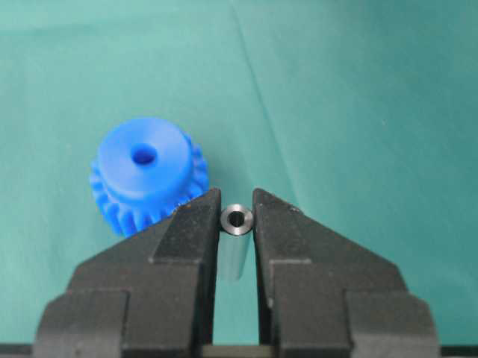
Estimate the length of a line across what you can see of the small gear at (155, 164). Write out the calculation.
Real size ≈ 6.4 cm
Opposite edges: (93, 196), (196, 144)
Size in pixels = √((196 − 93)² + (196 − 144)²) = 115 px
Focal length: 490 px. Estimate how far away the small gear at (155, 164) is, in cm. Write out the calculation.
Distance = focal length × real size / size in pixels = 490 × 6.4 / 115 = 27.3 cm
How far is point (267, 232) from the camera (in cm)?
11.5
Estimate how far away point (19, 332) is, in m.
0.251
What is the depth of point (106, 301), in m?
0.081
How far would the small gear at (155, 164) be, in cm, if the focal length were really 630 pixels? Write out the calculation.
Distance = focal length × real size / size in pixels = 630 × 6.4 / 115 = 35.1 cm
